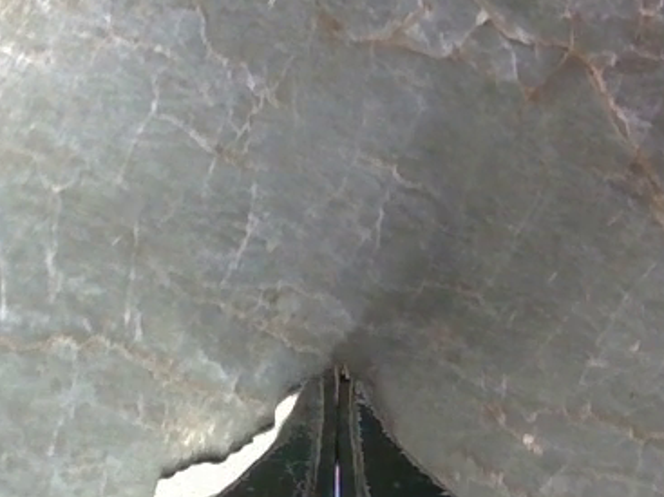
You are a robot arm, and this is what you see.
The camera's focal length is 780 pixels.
**Question:** What is the true 3D distance from pixel (389, 112) to pixel (167, 369)?
**Answer:** roughly 2.6 inches

**Question:** So how far is pixel (592, 385) from pixel (180, 29)?
**Answer:** My estimate is 4.2 inches.

**Question:** In this image, is pixel (565, 431) over 3 inches away from the camera? Reply YES or NO.
**Answer:** YES

